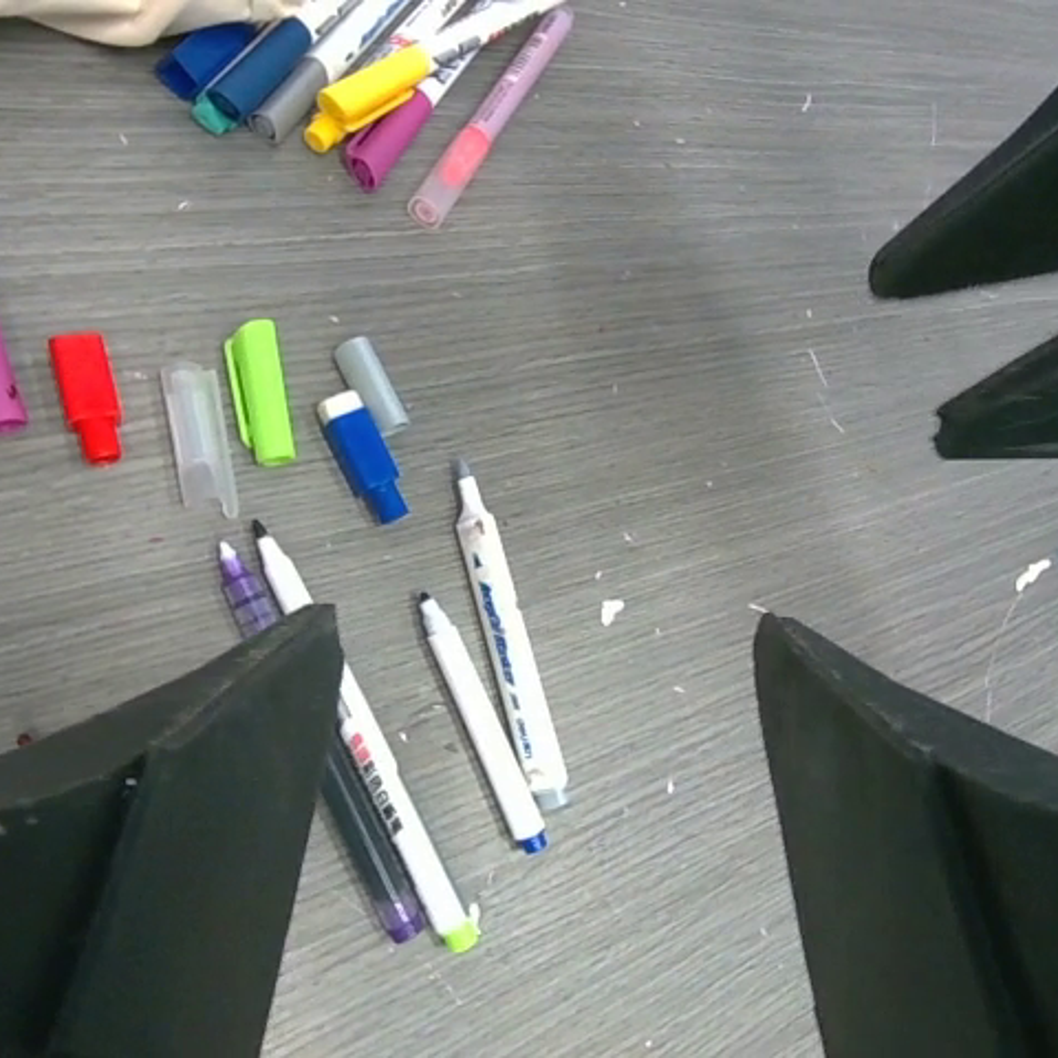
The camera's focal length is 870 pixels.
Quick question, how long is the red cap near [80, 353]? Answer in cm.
3.5 centimeters
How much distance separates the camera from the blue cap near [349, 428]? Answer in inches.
10.0 inches
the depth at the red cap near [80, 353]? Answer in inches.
8.8 inches
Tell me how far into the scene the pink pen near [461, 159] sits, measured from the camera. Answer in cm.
29.6 centimeters
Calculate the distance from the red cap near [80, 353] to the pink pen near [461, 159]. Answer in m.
0.142 meters
